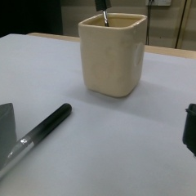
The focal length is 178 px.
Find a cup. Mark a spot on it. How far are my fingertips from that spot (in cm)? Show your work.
Where the fingertips would meet: pixel (97, 107), depth ≈ 11.2 cm
Cup: pixel (113, 53), depth ≈ 23.1 cm
Ahead = object depth − fingertip depth = 23.1 − 11.2 = 11.9 cm
Right of the fingertips ≈ 3.1 cm
Down from the fingertips ≈ -6.4 cm
Straight-line distance = √(ahead² + right² + down²) = √(11.9² + 3.1² + (-6.4)²) = 13.9 cm
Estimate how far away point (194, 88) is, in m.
0.280
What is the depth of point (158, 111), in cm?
24.5
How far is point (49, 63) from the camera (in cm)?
41.1
